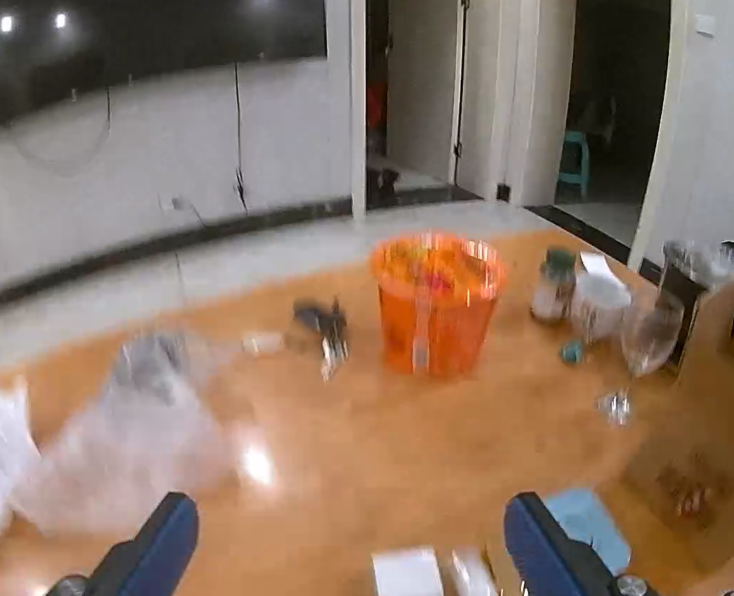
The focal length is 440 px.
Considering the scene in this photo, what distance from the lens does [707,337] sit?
0.283 metres

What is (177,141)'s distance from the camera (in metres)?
1.644

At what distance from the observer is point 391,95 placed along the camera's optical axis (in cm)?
309.8

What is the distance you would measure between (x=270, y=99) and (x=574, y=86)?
2848 mm

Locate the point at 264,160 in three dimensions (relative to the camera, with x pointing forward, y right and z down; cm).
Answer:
(187.2, -45.4, -63.9)

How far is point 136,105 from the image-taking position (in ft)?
4.849

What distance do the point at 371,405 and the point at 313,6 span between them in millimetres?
1759

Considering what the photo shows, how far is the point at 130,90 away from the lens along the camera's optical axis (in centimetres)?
143.5

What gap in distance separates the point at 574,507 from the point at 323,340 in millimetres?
325

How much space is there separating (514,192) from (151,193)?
2.013 m

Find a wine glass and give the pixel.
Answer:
(641, 345)

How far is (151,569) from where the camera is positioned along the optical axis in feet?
0.232

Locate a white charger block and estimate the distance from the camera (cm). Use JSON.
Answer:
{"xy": [408, 582], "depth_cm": 23.1}

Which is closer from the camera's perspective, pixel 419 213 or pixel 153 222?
pixel 153 222

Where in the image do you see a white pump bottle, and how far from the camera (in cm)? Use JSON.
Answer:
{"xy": [475, 589], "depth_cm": 23.1}

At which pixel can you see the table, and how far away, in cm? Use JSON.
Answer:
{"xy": [354, 451], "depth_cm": 36.0}

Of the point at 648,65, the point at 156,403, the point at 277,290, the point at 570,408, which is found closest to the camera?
the point at 156,403

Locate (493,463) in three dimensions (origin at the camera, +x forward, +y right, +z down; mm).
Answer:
(349, 113, 142)

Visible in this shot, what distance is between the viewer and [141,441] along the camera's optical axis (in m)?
0.282

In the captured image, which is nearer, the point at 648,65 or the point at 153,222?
the point at 153,222

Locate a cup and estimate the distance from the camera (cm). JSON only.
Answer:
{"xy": [602, 306], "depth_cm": 47.5}

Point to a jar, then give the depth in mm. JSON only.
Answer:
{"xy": [553, 285], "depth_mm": 514}

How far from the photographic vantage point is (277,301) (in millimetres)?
575
